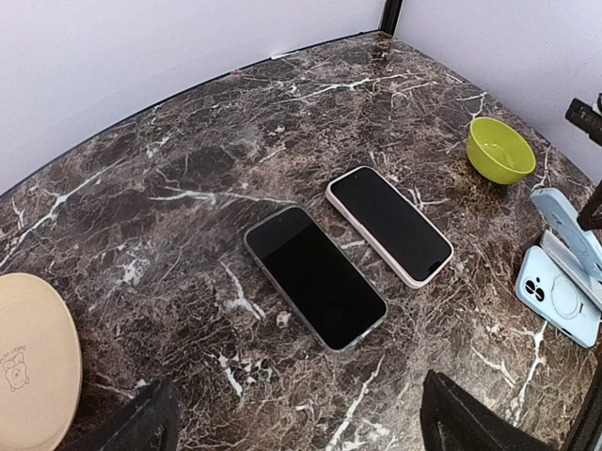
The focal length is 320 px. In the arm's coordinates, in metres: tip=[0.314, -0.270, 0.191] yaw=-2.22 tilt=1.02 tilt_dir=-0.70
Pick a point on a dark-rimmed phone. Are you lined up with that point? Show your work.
Dark-rimmed phone: pixel (315, 277)
Where the gripper would land, going straight down: (281, 412)
Gap right in the picture ≈ 0.030 m
Gap up in the picture ≈ 0.122 m
Picture right, in the arm's axes = (cos(yaw), sin(yaw)) = (cos(-2.22), sin(-2.22)) = (-0.605, -0.797)
Picture up, in the arm's axes = (-sin(yaw), cos(yaw)) = (0.797, -0.605)
Move = gap right × picture right + gap up × picture up = 0.030 × (-0.605, -0.797) + 0.122 × (0.797, -0.605) = (0.079, -0.098) m
Target = tip + move = (0.314, -0.270) + (0.079, -0.098) = (0.393, -0.368) m
Distance to move = √(0.079² + (-0.098)²) = 0.126 m
Lined up (within 0.02 m)? 0.126 ≥ 0.02, so no
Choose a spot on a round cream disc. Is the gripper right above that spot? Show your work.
Round cream disc: pixel (34, 366)
Where the gripper would land, going straight down: (281, 412)
Gap right in the picture ≈ -0.247 m
Gap up in the picture ≈ 0.007 m
Picture right, in the arm's axes = (cos(yaw), sin(yaw)) = (cos(-2.22), sin(-2.22)) = (-0.605, -0.797)
Picture up, in the arm's axes = (-sin(yaw), cos(yaw)) = (0.797, -0.605)
Move = gap right × picture right + gap up × picture up = -0.247 × (-0.605, -0.797) + 0.007 × (0.797, -0.605) = (0.155, 0.193) m
Target = tip + move = (0.314, -0.270) + (0.155, 0.193) = (0.469, -0.077) m
Distance to move = √(0.155² + 0.193²) = 0.248 m
Lined up (within 0.02 m)? 0.248 ≥ 0.02, so no
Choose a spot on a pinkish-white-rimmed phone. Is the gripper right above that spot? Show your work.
Pinkish-white-rimmed phone: pixel (390, 225)
Where the gripper would land, going straight down: (281, 412)
Gap right in the picture ≈ 0.113 m
Gap up in the picture ≈ 0.181 m
Picture right, in the arm's axes = (cos(yaw), sin(yaw)) = (cos(-2.22), sin(-2.22)) = (-0.605, -0.797)
Picture up, in the arm's axes = (-sin(yaw), cos(yaw)) = (0.797, -0.605)
Move = gap right × picture right + gap up × picture up = 0.113 × (-0.605, -0.797) + 0.181 × (0.797, -0.605) = (0.076, -0.200) m
Target = tip + move = (0.314, -0.270) + (0.076, -0.200) = (0.390, -0.470) m
Distance to move = √(0.076² + (-0.200)²) = 0.214 m
Lined up (within 0.02 m)? 0.214 ≥ 0.02, so no
